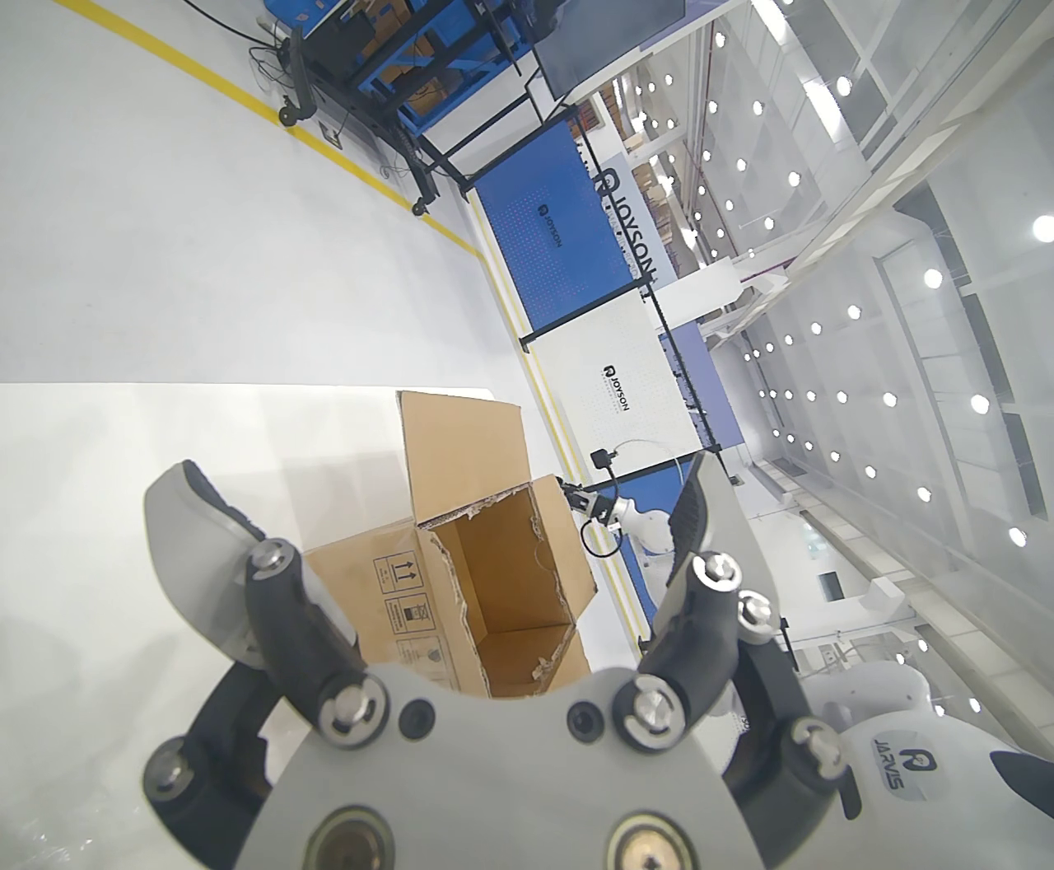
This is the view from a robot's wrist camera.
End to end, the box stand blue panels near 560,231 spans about 145.3 centimetres.
